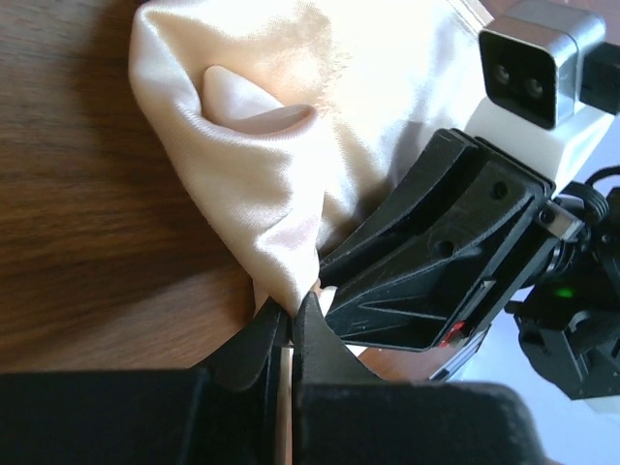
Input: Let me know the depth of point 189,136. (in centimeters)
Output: Approx. 10.4 cm
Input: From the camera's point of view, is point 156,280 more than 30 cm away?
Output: No
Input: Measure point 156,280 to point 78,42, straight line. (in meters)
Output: Approx. 0.078 m
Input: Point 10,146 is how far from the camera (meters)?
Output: Approx. 0.088 m
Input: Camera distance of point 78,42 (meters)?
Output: Approx. 0.089 m
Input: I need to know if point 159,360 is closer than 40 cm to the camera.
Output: Yes
